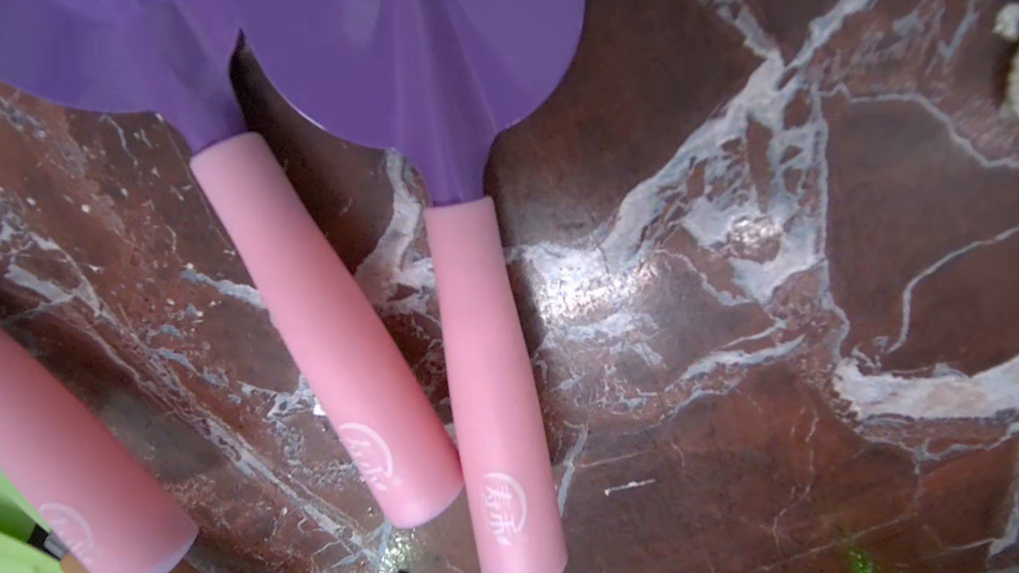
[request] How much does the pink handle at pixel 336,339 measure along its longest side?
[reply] That's around 10.1 cm.
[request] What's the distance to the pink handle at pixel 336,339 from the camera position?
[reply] Estimated at 13.4 cm.
